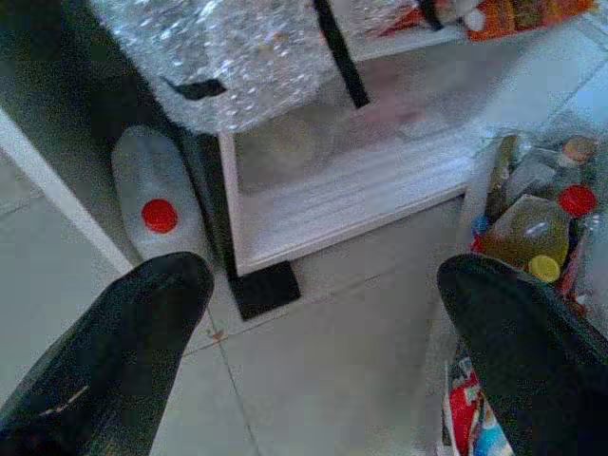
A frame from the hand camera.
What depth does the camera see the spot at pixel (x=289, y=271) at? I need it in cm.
It's about 65.0cm away.
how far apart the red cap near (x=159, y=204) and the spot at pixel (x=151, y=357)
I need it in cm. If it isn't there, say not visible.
About 45.8cm.
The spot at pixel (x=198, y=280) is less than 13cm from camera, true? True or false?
True.
